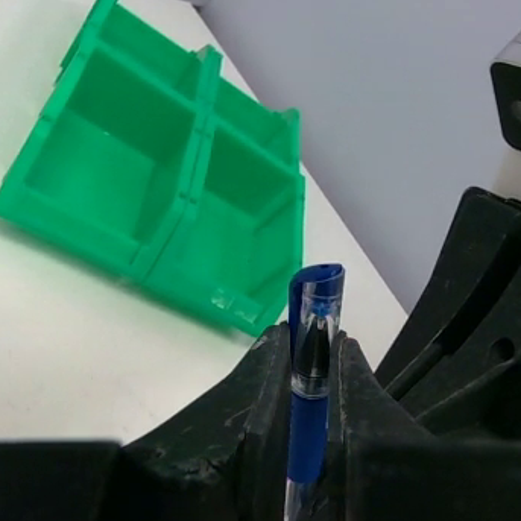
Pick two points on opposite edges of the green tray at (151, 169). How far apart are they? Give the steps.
True size ≈ 23.8 cm
Edges: (51, 95), (301, 224)
Apparent size = √((301 - 51)² + (224 - 95)²) = 281 px
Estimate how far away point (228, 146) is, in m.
0.578
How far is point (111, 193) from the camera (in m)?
0.530
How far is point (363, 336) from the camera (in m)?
0.693
